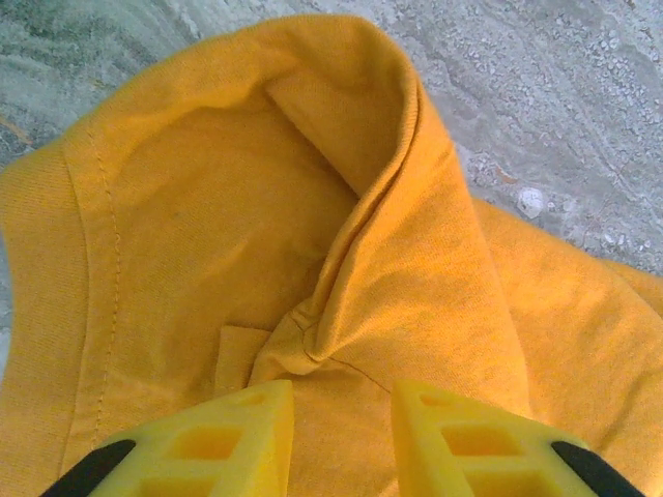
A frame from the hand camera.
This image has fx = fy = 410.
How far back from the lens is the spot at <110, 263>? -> 9.8 cm
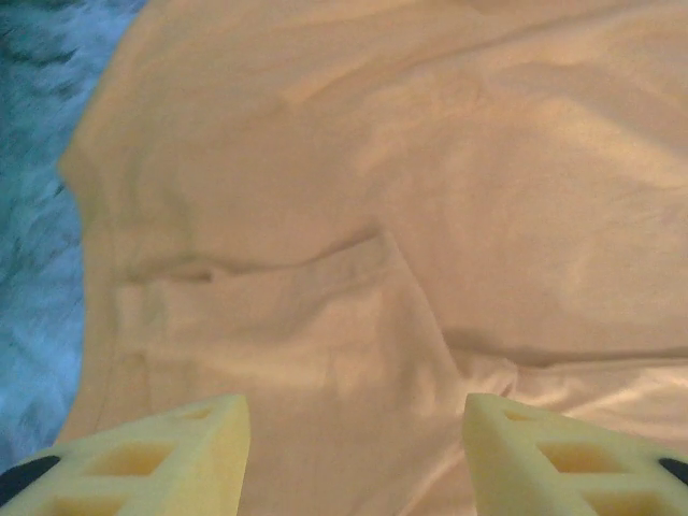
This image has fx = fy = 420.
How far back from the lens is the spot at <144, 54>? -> 25.7 cm
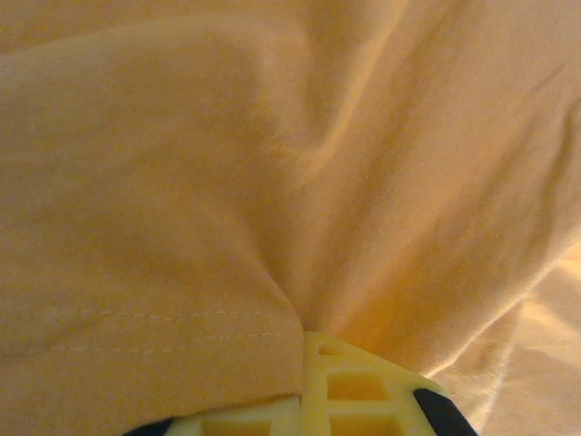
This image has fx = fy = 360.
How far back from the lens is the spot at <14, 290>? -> 7.6 cm
